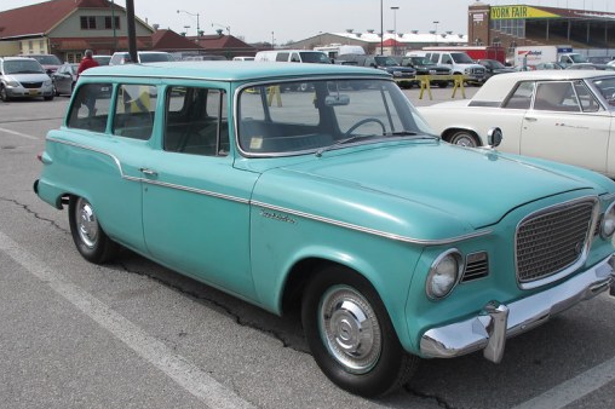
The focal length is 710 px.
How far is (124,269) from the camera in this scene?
5.96 m

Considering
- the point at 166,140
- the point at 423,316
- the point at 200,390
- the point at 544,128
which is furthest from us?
the point at 544,128

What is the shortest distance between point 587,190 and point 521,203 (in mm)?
645

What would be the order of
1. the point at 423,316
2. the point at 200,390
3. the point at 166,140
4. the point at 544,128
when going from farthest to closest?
the point at 544,128
the point at 166,140
the point at 200,390
the point at 423,316

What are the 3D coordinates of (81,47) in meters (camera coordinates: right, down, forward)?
(-20.62, -14.34, 66.31)

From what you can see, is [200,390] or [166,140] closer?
[200,390]

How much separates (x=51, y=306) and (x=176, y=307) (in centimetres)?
89

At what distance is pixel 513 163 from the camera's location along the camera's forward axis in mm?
4269

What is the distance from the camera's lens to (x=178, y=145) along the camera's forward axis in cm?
481

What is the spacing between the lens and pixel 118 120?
18.1 ft

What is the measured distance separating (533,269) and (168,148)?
254 centimetres

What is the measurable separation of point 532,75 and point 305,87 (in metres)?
5.55

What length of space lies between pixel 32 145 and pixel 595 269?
1240 cm

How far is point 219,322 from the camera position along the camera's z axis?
15.7 ft

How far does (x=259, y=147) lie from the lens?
4303 millimetres

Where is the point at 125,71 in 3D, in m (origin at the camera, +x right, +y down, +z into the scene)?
(-1.38, -1.00, 5.47)

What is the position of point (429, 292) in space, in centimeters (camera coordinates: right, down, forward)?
(56, 40, 322)

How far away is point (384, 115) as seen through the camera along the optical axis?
4.87 meters

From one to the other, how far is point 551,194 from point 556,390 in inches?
40.8

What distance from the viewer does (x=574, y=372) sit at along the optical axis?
3.90 metres

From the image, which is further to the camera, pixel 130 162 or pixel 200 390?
pixel 130 162

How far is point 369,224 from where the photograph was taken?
3.36 meters

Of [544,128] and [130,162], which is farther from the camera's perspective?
[544,128]
